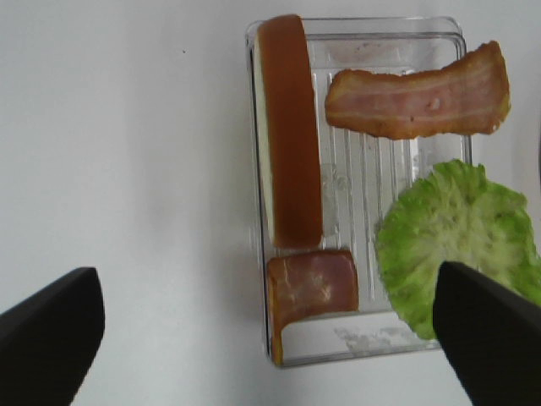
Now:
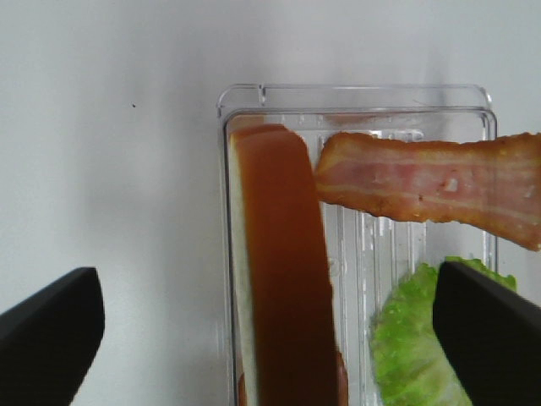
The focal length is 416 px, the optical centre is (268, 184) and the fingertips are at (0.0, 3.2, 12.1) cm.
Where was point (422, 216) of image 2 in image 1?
[413, 134]
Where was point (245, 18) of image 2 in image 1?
out of view
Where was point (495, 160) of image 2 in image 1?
[465, 73]
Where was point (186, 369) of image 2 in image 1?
[226, 259]
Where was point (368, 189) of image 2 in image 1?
[369, 114]
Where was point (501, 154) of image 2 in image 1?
[468, 67]
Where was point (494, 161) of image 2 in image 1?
[464, 75]
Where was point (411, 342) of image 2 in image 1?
[409, 243]
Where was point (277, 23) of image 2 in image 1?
out of view
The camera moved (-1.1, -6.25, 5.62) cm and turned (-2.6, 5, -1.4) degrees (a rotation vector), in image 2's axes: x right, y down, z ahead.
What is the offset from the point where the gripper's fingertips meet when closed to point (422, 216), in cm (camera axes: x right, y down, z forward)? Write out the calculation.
Same point in image 1: (413, 134)
Lens distortion: small
Without the rotation = (413, 134) rotated by (2.6, -5, 1.4) degrees = (376, 119)
Parallax in y = 119 - 216 = -97 px
Pixels from centre = 119 - 184 = -65 px
Depth = (focal length · move down - pixels from centre · move ahead) / parallax = (416 · (-6.25) - (-65) · 5.62) / (-97) = (-2600 - (-365.3)) / (-97) = -2234.7 / (-97) = 23.0 cm
Right of the camera = (x - centre x) · depth / focal length = (422 - 268) · 23.0 / 416 = 8.5 cm
Down from the camera = (y - centre y) · depth / focal length = (216 - 184) · 23.0 / 416 = 1.8 cm
From the fingertips = (right, down, depth) - fingertips = (8.5, 1.8, 23.0) - (0.0, 3.2, 12.1) = (8.5, -1.4, 10.9) cm
Between the fingers? no
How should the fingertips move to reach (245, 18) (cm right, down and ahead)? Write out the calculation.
Same point in image 1: out of view, so can't triangulate
Estimated depth ≈ 22.5 cm
Right of the camera = (x - centre x) · depth / focal length = (245 - 268) · 22.5 / 416 = -1.2 cm
Down from the camera = (y - centre y) · depth / focal length = (18 - 184) · 22.5 / 416 = -9.0 cm
From the fingertips = (right, down, depth) - fingertips = (-1.2, -9.0, 22.5) - (0.0, 3.2, 12.1) = (-1.2, -12.2, 10.4) cm
Between the fingers? no
